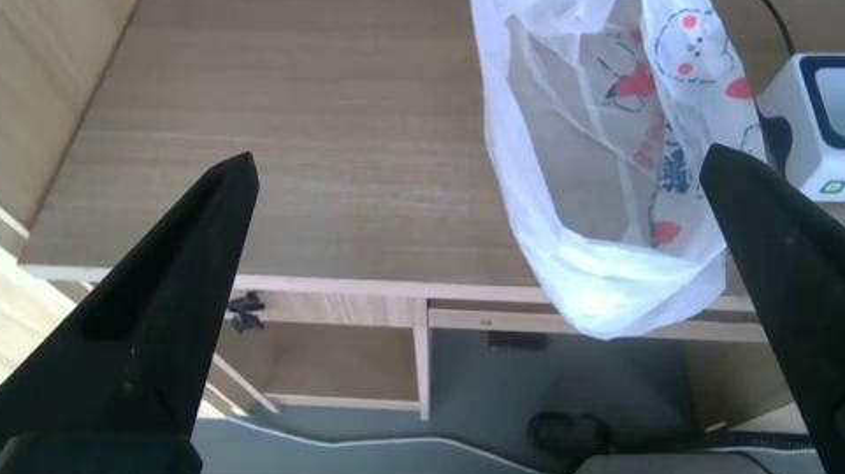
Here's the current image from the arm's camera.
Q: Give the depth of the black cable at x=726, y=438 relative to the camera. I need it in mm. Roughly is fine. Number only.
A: 1041
